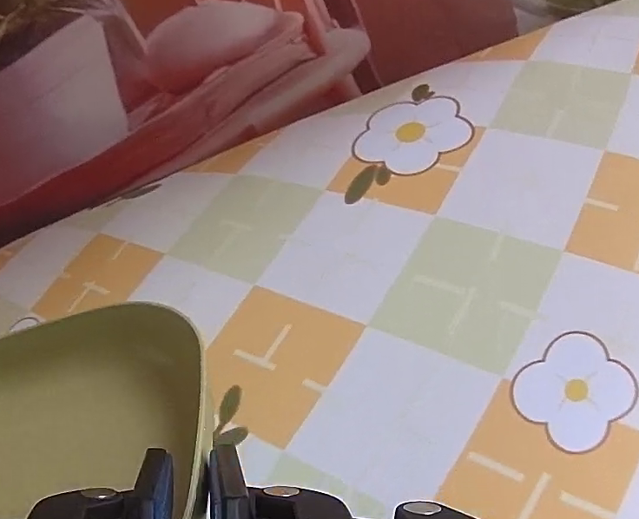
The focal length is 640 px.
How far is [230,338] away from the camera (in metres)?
0.266

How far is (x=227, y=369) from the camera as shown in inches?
10.10

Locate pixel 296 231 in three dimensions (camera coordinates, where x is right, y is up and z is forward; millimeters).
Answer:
(-10, 13, 291)

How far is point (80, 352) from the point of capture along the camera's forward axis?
7.80 inches

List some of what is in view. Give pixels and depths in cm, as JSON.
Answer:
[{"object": "table", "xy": [478, 269], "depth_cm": 24.8}]

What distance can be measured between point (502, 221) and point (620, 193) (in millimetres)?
53

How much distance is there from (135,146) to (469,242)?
0.253m

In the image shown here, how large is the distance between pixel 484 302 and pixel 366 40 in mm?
264

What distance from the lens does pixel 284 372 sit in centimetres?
24.7

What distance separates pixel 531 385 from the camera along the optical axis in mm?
213

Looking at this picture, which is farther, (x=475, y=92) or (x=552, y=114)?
(x=475, y=92)

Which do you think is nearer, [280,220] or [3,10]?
[280,220]

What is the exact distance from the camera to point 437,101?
31.8cm

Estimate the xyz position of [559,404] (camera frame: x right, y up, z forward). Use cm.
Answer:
(8.3, -4.6, 20.6)

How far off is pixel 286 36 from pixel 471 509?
32.8 cm

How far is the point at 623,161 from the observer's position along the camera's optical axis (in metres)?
0.255

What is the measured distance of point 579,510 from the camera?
0.182m

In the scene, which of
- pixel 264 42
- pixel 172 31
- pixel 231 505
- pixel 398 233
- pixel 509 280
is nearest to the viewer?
pixel 231 505
